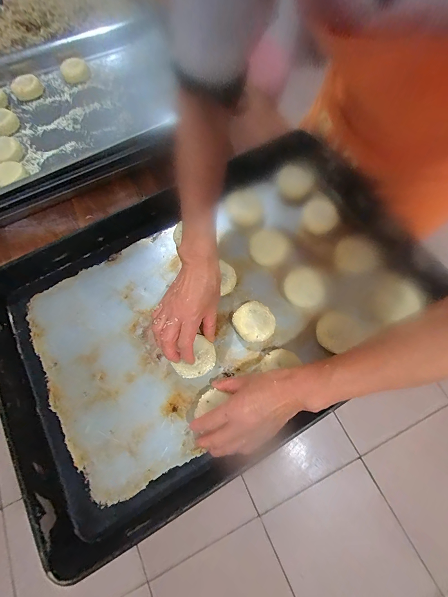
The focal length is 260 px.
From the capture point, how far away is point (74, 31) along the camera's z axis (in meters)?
0.68

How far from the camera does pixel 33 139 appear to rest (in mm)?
559

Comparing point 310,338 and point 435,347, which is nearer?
point 435,347

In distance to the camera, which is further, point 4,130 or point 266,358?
point 4,130

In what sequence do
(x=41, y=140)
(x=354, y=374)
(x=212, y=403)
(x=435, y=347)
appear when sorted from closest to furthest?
(x=435, y=347)
(x=354, y=374)
(x=212, y=403)
(x=41, y=140)

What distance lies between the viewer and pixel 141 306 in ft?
1.34

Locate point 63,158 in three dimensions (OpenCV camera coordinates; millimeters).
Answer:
(-322, -282, 526)

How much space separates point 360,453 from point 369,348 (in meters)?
0.93

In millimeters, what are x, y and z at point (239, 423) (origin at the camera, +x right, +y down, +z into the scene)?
(18, 140, 294)

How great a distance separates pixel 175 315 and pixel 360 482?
1.18 metres

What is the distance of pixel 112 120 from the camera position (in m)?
0.55

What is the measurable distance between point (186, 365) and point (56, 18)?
946 millimetres

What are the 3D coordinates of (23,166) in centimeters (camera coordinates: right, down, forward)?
(-39.9, -26.4, 52.2)

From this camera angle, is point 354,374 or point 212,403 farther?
point 212,403

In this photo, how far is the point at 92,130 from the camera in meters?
0.55

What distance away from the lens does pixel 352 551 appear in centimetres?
96.6

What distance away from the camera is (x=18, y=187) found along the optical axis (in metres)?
0.46

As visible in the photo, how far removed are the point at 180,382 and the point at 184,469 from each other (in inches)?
4.14

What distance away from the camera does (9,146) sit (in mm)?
544

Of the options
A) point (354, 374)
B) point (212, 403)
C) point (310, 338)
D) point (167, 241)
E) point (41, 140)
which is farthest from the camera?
point (41, 140)

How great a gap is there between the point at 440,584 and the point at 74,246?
1373mm

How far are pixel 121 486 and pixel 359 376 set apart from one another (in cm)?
31.1

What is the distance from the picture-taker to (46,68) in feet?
2.02
